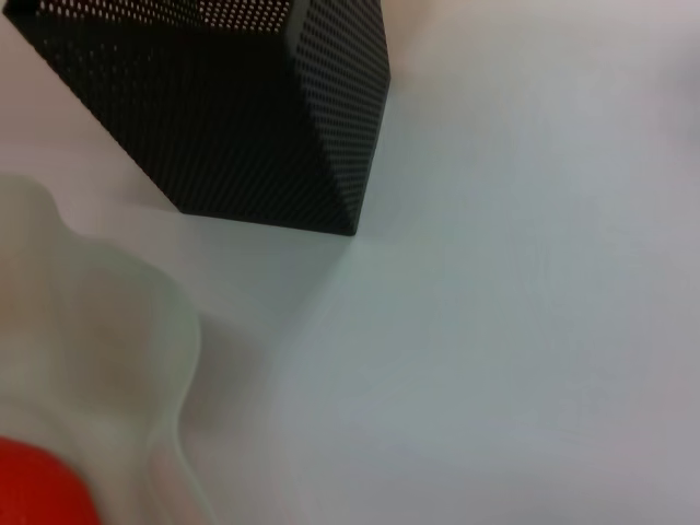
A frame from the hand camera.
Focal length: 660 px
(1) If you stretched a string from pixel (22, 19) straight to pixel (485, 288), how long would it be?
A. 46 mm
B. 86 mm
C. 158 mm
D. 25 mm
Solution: C. 158 mm
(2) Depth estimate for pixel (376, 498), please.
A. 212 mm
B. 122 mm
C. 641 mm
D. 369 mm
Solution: A. 212 mm
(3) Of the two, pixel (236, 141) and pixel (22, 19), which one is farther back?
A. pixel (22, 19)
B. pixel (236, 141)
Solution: B. pixel (236, 141)
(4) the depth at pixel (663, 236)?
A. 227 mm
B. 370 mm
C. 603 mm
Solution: A. 227 mm
